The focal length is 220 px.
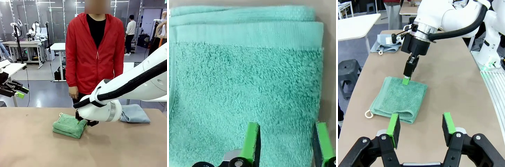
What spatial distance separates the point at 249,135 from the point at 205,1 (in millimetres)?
154

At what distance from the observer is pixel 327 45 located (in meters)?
0.155

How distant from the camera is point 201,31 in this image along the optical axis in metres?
0.197

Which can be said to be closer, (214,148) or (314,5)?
(314,5)

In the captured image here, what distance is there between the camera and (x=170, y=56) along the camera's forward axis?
0.230m

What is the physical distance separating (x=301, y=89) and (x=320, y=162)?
55 mm

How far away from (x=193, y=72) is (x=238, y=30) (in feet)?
0.203

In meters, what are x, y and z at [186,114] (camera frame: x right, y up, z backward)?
(-0.067, -0.031, -0.210)

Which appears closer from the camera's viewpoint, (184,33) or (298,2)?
(298,2)

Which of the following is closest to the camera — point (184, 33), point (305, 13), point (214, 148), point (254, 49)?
point (305, 13)

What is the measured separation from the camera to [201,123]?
0.200 meters

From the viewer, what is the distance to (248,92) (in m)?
0.166

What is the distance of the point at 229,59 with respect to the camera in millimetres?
176

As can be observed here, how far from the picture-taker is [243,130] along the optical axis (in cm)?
17.4

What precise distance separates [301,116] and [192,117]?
11.2 centimetres

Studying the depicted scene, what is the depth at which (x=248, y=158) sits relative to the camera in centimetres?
11.0

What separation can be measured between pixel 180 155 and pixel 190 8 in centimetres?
15.0

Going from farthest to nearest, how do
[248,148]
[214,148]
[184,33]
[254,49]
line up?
1. [184,33]
2. [214,148]
3. [254,49]
4. [248,148]

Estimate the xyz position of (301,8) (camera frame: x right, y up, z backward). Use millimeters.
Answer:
(33, 52, -141)

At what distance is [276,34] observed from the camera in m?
0.154

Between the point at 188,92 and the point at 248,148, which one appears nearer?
the point at 248,148

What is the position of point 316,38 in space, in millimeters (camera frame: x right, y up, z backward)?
(43, 31, -141)

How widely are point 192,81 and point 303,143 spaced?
11.6 centimetres
